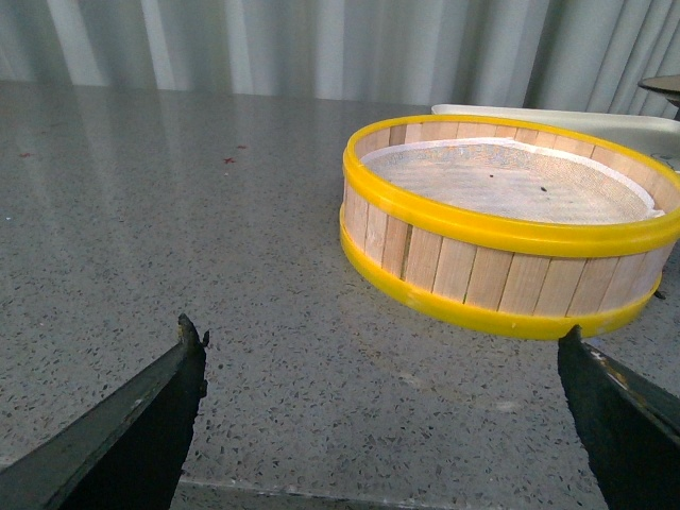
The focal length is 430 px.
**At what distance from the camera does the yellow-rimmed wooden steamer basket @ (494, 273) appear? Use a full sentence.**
Relative to the camera, the yellow-rimmed wooden steamer basket sits at a depth of 210 mm.

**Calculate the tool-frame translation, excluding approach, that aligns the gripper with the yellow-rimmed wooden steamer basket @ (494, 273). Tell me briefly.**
You'd move 67 mm right and 44 mm down.

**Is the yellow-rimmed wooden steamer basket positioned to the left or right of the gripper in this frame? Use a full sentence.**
Aligning the TCP with the yellow-rimmed wooden steamer basket requires a shift to the right.

